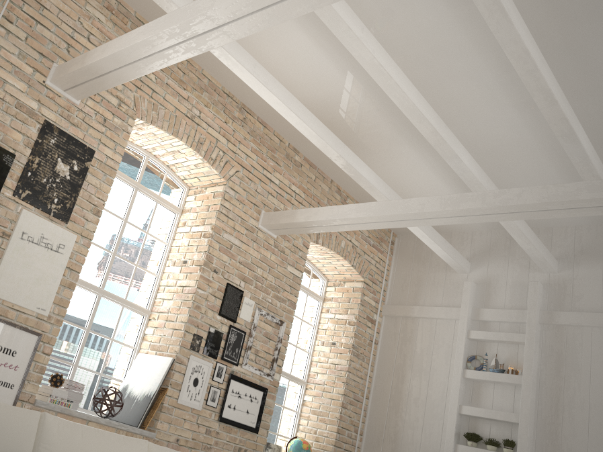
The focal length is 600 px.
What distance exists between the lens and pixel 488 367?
8450 millimetres

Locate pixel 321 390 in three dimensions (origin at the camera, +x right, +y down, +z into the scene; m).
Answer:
(0.28, 2.38, 8.87)

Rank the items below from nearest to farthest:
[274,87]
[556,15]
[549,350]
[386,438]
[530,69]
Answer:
1. [530,69]
2. [556,15]
3. [274,87]
4. [549,350]
5. [386,438]

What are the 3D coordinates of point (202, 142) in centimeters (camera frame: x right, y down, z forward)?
(-113, -95, 671)

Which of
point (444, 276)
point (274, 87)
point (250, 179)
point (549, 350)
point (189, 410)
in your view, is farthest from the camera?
point (444, 276)

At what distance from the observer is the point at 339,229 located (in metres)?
7.02

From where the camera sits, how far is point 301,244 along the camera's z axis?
8.10 m

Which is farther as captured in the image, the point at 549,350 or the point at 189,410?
the point at 549,350

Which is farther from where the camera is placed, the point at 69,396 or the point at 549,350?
the point at 549,350

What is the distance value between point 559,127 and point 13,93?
4.73 meters

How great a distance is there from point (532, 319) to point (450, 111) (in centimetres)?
315

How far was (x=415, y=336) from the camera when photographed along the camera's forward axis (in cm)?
921

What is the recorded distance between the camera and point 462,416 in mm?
8363

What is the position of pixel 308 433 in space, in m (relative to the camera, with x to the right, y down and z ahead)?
(0.09, 2.95, 8.70)

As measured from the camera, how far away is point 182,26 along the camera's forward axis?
4.13 metres

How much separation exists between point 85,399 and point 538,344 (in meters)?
5.65

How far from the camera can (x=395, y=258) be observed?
999 centimetres

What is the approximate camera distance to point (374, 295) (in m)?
9.50

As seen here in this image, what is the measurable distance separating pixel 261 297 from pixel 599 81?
4.14 metres

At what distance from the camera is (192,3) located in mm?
4118

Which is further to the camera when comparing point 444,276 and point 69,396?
point 444,276

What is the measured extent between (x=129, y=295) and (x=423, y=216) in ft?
10.8

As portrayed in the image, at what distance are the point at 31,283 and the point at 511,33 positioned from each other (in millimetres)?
4276
